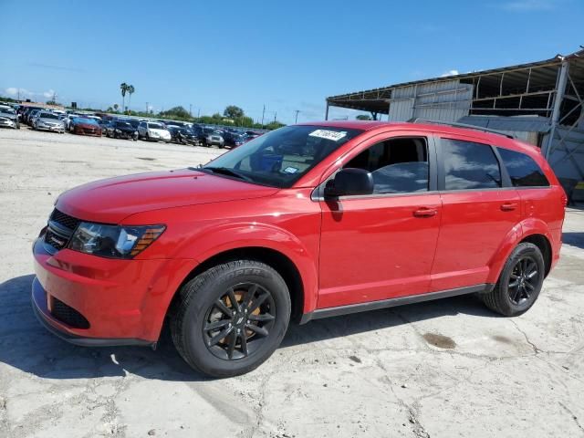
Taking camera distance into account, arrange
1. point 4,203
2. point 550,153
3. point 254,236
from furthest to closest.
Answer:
point 550,153, point 4,203, point 254,236

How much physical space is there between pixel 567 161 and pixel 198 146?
26.9 m

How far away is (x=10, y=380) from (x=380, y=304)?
2555 mm

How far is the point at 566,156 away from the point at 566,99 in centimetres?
446

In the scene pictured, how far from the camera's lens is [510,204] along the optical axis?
14.4 ft

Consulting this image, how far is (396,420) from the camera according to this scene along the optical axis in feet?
9.45

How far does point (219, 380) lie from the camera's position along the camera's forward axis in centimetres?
314

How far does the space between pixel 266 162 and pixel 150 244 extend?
1.36 meters

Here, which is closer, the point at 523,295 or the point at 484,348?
the point at 484,348

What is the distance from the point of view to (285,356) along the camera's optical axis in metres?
3.55

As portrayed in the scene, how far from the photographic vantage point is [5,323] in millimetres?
3590

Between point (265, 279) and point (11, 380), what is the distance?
1.64 metres

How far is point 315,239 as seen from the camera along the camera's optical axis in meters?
3.26

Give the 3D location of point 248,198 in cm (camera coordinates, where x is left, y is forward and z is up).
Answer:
(28, 311, 13)

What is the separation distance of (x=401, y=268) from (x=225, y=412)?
1.74 m

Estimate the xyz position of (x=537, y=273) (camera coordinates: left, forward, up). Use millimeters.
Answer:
(-2513, 4887, -555)

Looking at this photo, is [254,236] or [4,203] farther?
[4,203]

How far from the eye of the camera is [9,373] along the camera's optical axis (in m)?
2.96

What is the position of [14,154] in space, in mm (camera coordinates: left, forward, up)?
(8964, 15430, 2075)

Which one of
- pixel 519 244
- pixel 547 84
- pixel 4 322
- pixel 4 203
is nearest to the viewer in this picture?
pixel 4 322

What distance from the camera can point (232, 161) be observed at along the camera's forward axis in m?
4.10

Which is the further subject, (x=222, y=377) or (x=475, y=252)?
(x=475, y=252)

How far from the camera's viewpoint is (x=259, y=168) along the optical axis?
148 inches
